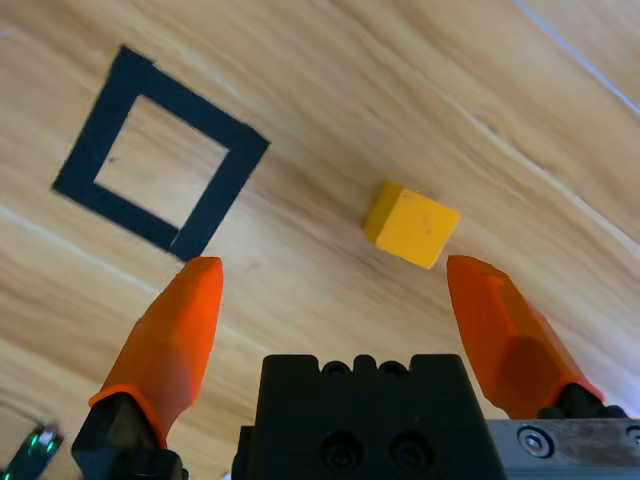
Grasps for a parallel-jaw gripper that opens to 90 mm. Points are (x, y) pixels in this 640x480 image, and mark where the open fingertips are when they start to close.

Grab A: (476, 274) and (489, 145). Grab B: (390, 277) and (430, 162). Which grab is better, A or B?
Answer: B

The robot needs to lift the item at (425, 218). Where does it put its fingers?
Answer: [[386, 253], [418, 181]]

